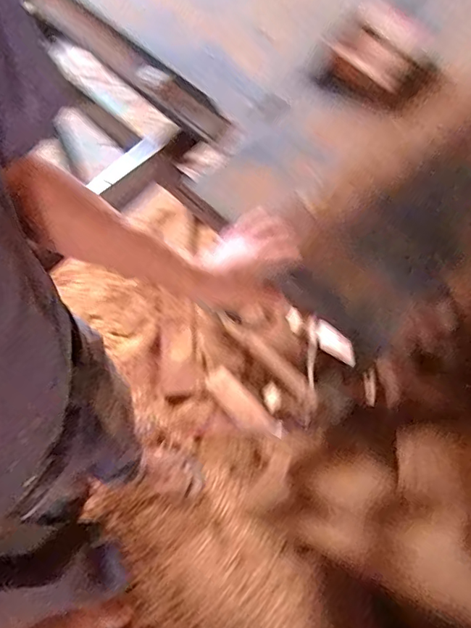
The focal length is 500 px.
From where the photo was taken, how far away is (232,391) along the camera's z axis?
51.76 inches

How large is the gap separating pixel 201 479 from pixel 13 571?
0.79m

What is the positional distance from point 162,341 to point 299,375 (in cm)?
40.8

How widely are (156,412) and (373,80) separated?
0.96 meters

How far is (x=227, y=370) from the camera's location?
1334 mm

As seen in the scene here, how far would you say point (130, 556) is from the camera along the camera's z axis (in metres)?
1.23

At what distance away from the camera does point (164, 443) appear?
1325mm

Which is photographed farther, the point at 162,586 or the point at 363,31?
the point at 162,586

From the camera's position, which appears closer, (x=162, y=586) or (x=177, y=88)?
(x=177, y=88)

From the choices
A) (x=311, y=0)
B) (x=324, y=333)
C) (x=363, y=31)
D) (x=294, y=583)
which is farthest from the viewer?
(x=324, y=333)

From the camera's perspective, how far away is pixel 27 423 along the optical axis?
1.202 ft

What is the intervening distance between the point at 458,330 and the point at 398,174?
1.332 feet

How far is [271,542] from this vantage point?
1.19 metres

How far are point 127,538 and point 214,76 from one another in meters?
1.08

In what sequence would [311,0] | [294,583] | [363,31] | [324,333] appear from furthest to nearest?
[324,333] > [294,583] > [311,0] > [363,31]

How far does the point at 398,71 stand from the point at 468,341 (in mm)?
542

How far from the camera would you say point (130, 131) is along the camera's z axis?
961 millimetres

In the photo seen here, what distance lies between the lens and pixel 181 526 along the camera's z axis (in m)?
1.24

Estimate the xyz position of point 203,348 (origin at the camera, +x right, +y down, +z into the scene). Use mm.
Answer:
(-89, 95, 1375)

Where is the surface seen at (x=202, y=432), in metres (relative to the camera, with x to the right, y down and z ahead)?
(-0.087, 0.312, 1.312)

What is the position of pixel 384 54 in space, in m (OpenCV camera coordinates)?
(0.244, -0.426, 0.817)

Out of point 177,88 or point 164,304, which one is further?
point 164,304

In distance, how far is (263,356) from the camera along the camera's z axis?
4.282 feet
